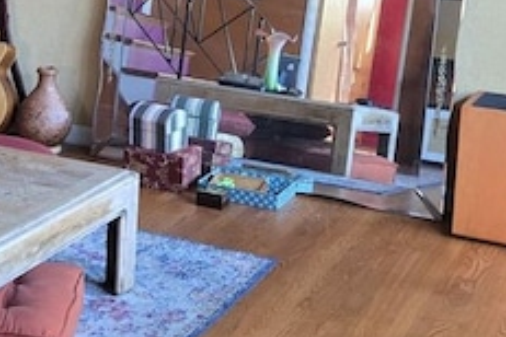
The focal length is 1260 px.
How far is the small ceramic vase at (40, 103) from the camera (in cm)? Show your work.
Edges: (55, 68), (26, 139)
Real span ≈ 30.0 cm
Apparent span = sqrt((55 - 26)^2 + (139 - 68)^2) = 77 px
Depth = focal length * real span / apparent span = 1260 * 30.0 / 77 = 490.9 cm
